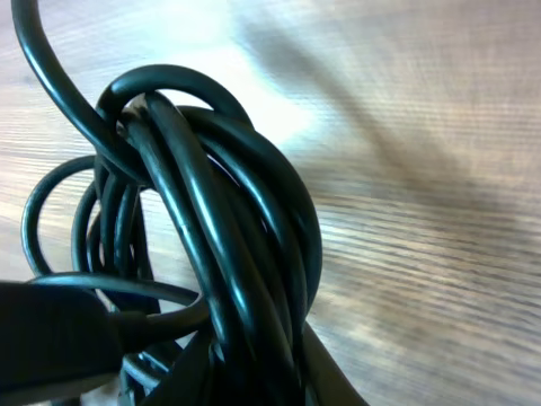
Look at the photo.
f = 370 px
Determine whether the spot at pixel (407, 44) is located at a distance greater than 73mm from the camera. Yes.
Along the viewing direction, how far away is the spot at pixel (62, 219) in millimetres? 225
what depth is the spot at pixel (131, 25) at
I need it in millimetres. 194
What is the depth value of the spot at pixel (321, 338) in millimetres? 141
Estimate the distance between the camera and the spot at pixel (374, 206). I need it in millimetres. 131
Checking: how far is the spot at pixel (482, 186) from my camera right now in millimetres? 115
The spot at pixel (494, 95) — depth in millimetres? 113
